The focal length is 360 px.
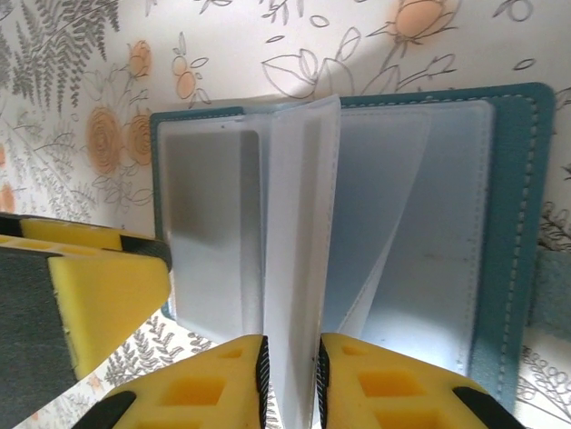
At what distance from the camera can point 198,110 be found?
15.9 centimetres

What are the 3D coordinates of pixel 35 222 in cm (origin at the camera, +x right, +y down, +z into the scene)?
(-10.6, 0.3, 14.9)

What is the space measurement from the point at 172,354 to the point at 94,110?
14.9 centimetres

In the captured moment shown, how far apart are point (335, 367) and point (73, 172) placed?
0.756 ft

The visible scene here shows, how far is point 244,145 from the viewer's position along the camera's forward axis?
138mm

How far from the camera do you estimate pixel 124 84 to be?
0.623 feet

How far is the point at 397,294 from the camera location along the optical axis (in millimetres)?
112

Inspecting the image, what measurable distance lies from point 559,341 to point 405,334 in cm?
4.0

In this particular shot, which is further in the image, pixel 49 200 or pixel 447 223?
pixel 49 200

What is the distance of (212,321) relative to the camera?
16.5 centimetres

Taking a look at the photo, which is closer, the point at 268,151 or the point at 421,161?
the point at 421,161

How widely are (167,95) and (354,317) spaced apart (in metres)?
0.13

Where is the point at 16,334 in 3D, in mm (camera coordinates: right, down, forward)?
(-70, 32, 92)

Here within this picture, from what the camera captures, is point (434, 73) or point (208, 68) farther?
point (208, 68)

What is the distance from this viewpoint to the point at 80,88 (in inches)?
8.58

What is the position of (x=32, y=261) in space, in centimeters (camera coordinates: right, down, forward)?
(-6.7, 1.2, 9.3)

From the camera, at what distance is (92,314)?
100 millimetres

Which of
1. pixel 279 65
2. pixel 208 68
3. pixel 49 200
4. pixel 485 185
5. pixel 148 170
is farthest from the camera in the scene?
pixel 49 200

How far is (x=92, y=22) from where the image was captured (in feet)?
0.66

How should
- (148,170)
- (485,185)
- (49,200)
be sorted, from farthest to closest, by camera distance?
(49,200), (148,170), (485,185)

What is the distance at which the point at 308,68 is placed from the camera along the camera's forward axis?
125 mm

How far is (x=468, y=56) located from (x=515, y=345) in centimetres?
8.0

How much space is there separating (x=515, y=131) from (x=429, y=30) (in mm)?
38
